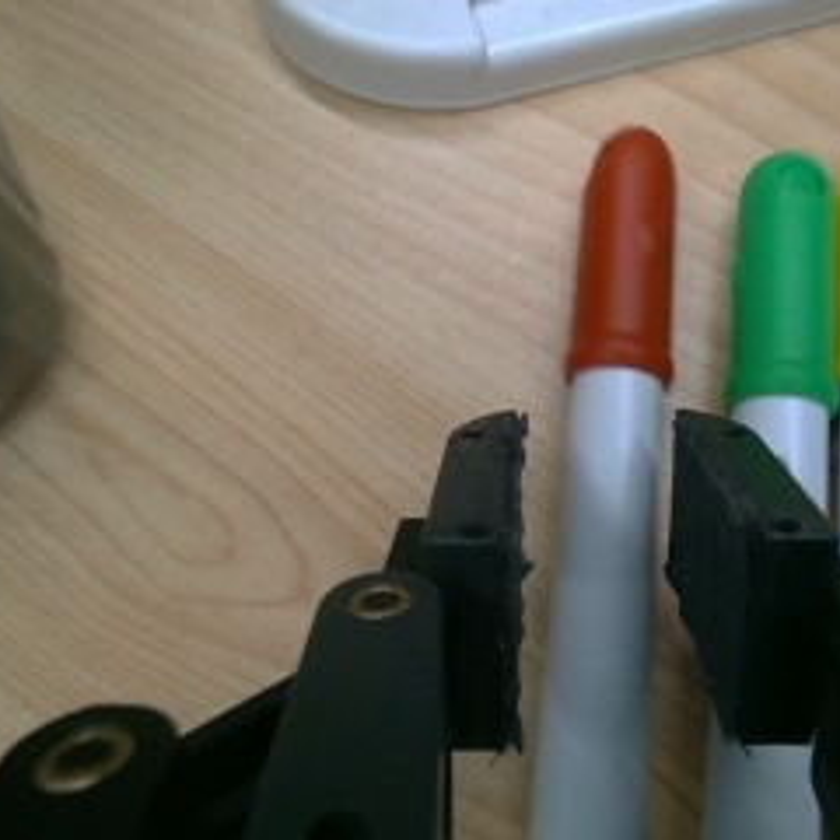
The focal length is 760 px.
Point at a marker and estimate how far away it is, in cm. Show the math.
Position in the image: (589, 796)
Edge pixels: (568, 483), (655, 488)
Size in the image = √((655 − 568)² + (488 − 483)²) = 87 px
Actual size ≈ 1.1 cm
Distance from the camera = focal length × actual size ÷ size in the image = 760 × 1.1 ÷ 87 = 9.6 cm
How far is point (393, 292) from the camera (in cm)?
13.6
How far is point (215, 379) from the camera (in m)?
0.13
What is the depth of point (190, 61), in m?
0.15
